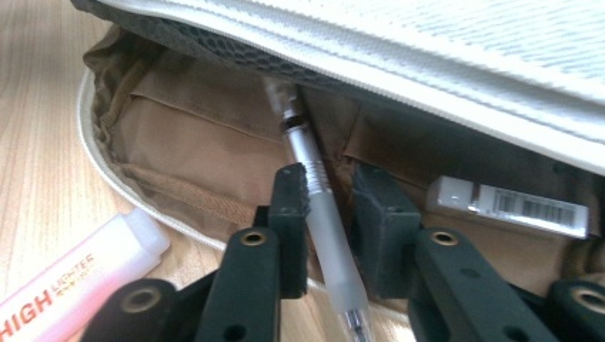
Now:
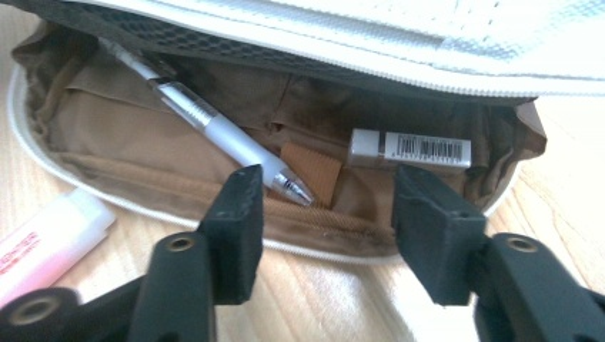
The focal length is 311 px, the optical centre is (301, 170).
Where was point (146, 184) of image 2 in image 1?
[204, 208]
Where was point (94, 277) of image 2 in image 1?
hidden
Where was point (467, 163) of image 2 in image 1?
[581, 232]
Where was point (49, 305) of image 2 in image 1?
on the gripper
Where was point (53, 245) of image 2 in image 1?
[109, 267]
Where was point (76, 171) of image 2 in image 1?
[135, 187]
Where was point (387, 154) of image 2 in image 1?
[480, 209]
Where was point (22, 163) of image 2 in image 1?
[82, 167]
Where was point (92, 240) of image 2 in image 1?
[146, 263]
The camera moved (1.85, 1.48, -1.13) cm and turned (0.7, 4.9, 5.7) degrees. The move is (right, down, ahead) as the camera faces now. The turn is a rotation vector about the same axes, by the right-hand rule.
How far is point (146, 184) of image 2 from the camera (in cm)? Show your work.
In image 1: (204, 208)
Lens distortion: small
Without the rotation = (204, 208) rotated by (-0.7, -4.9, -5.7) degrees = (178, 224)
Parallax in y = 224 − 184 = 40 px
Pixels from centre = 224 − 170 = 54 px
Depth = (focal length × move down − pixels from centre × move ahead) / parallax = (311 × 1.48 − 54 × (-1.13)) / 40 = (460.28 − (-61.02)) / 40 = 521.3 / 40 = 13.0 cm
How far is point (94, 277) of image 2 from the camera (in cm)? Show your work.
In image 1: hidden, so can't triangulate
Depth ≈ 12.1 cm
